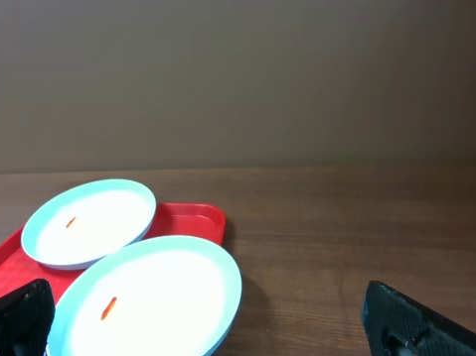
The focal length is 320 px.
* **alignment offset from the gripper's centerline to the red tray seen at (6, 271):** left 25.6 cm, down 20.5 cm
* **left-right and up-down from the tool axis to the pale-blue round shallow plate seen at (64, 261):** left 17.9 cm, down 18.8 cm
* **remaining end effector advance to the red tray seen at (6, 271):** 24.4 cm
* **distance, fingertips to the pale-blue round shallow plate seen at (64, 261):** 35.6 cm
